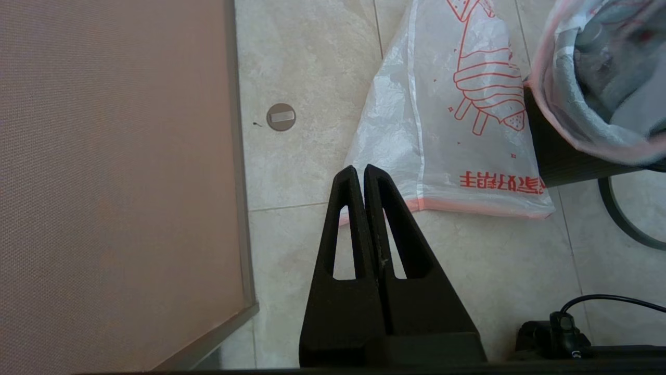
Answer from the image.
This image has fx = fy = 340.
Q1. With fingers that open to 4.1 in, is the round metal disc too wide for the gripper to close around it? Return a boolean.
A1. false

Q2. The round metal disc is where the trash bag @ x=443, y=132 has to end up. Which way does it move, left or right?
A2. left

